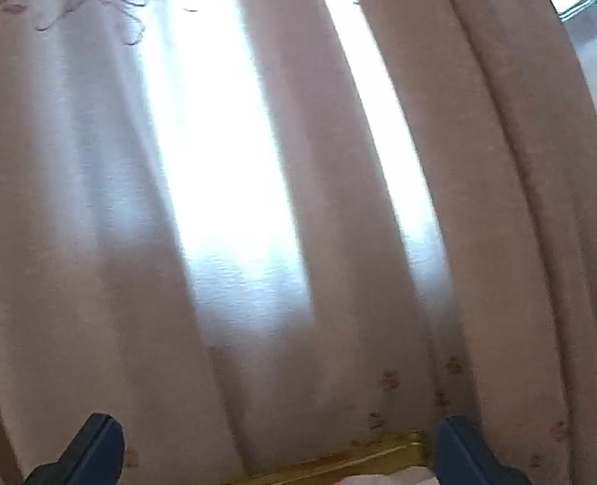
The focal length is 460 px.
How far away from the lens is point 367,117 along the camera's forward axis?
1.304ft

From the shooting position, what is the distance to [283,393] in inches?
14.79

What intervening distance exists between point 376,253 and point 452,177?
10.4cm

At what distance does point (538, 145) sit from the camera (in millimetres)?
297

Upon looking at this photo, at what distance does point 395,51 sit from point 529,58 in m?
0.16

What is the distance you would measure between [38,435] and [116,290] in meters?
0.14

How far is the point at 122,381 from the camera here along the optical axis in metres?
0.33

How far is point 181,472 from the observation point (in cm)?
34.2

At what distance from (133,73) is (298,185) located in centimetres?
18.6

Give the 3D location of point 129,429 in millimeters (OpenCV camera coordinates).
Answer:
(-137, 149, 334)

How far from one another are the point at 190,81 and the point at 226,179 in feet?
0.33

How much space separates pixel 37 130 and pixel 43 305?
5.61 inches

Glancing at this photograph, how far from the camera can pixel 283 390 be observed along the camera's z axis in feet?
1.23

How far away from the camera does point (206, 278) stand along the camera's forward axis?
368 mm

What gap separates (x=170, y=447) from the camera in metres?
0.34

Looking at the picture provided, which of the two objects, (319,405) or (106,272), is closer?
(106,272)

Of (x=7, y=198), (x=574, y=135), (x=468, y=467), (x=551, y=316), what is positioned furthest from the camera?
(x=574, y=135)

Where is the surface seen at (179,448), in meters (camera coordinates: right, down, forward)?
(-0.097, 0.167, 0.342)

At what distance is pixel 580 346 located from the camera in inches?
11.28

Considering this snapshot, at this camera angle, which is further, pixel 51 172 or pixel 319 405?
pixel 319 405

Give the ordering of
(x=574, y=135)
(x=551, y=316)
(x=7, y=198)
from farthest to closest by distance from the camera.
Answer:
(x=574, y=135) > (x=7, y=198) > (x=551, y=316)

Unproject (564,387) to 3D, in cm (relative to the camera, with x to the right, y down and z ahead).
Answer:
(19.9, 10.1, 28.9)
